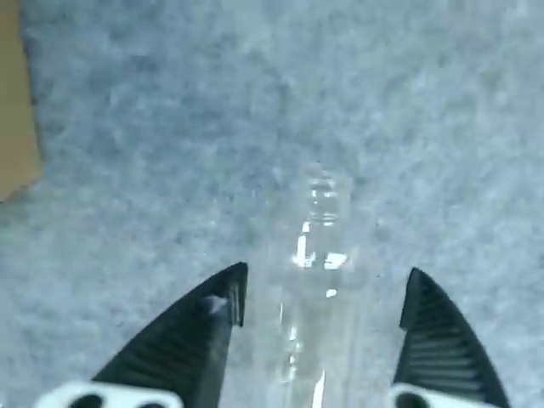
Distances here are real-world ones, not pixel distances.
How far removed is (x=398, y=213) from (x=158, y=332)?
0.319ft

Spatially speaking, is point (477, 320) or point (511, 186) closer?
point (511, 186)

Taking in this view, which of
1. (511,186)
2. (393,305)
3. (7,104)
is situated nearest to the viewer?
(7,104)

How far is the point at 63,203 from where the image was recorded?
14.8 cm

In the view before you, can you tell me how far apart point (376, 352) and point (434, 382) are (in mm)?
102

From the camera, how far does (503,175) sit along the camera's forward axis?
0.141 metres

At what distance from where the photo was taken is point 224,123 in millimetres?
135

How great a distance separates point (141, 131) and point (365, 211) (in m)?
0.088

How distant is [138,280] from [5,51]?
0.094 m

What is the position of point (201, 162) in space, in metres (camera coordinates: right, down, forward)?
(-0.030, -0.015, 0.141)

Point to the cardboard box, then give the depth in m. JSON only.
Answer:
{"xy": [13, 111], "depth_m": 0.124}

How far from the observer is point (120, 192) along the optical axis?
0.480ft

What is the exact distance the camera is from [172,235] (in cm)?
15.3

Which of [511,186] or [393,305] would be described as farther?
[393,305]

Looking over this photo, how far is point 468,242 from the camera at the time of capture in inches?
6.01

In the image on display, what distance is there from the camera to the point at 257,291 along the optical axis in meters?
0.164

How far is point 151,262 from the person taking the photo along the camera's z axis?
6.23 inches

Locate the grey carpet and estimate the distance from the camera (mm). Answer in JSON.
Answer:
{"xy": [171, 102], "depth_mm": 133}

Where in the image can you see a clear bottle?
(314, 332)

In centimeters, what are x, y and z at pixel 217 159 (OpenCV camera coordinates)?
(-2.4, -1.7, 14.0)
